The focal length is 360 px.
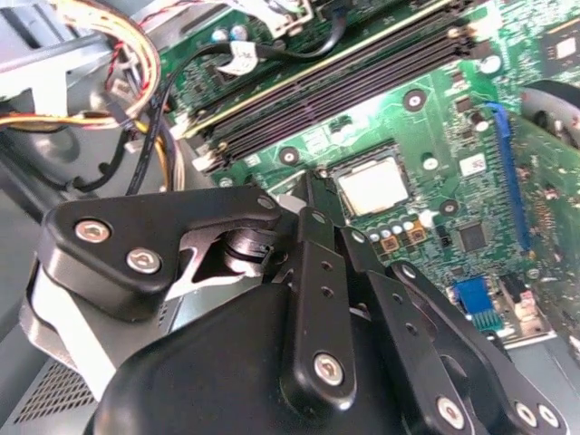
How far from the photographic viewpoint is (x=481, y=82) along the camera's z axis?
18.1 centimetres

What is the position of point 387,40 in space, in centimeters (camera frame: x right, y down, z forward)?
(4.6, -8.2, 16.7)

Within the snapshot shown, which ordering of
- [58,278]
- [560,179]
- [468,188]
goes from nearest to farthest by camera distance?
[58,278], [560,179], [468,188]

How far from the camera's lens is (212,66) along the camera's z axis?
7.21 inches

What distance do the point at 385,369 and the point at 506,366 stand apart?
0.039m

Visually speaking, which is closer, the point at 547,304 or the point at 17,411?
the point at 17,411

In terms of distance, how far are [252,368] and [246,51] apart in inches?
5.70

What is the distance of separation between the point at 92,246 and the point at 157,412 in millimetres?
34

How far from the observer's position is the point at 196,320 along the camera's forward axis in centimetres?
7.0

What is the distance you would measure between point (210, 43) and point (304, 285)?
13.6 cm

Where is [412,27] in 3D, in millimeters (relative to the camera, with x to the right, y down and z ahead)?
(57, -86, 163)

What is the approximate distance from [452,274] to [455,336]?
0.554 feet

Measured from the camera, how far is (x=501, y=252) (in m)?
0.241

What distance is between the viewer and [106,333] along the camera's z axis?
0.068 metres

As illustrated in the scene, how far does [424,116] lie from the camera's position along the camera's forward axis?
193 mm

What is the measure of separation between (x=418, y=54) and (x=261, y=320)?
0.152 metres

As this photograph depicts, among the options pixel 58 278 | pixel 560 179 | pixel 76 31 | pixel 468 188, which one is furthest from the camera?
pixel 468 188

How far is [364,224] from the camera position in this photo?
0.231m

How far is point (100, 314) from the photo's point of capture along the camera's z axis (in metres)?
0.070

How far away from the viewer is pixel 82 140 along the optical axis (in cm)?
22.4

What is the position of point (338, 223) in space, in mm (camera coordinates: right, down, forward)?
(18, 3, 134)

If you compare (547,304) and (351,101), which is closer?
(351,101)
